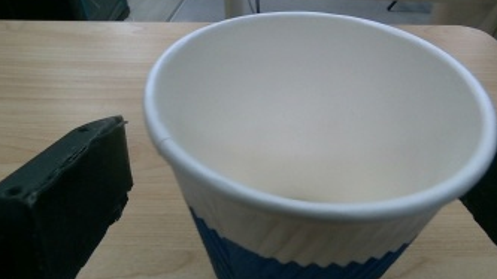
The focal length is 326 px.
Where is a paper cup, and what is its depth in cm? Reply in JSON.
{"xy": [320, 176], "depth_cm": 13.0}
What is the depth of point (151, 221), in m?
0.148
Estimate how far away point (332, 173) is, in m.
0.127
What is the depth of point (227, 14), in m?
1.471
